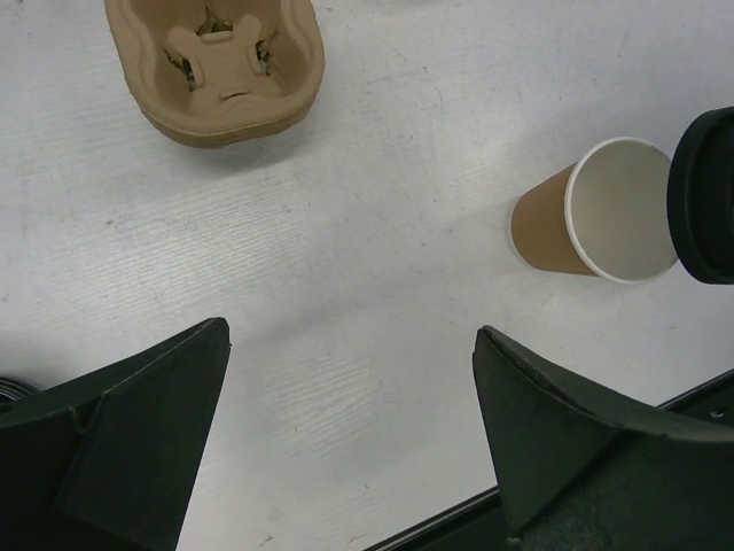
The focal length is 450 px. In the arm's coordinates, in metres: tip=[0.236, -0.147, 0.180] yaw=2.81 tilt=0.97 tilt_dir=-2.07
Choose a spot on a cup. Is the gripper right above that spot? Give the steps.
Cup: at (549, 226)
Where the gripper would land: (302, 319)
Offset right in the picture: about 0.143 m
Offset up in the picture: about 0.059 m
Picture right, in the arm's axes = (cos(yaw), sin(yaw)) = (cos(2.81), sin(2.81)) = (-0.946, 0.326)
Picture up, in the arm's axes = (-sin(yaw), cos(yaw)) = (-0.326, -0.946)
Move = offset right * picture right + offset up * picture up = 0.143 * (-0.946, 0.326) + 0.059 * (-0.326, -0.946) = (-0.155, -0.009) m
Goal = tip + move = (0.236, -0.147) + (-0.155, -0.009) = (0.081, -0.156) m
Length of the move = sqrt((-0.155)^2 + (-0.009)^2) = 0.155 m
Lined up (within 0.02 m)? 0.155 >= 0.02, so no
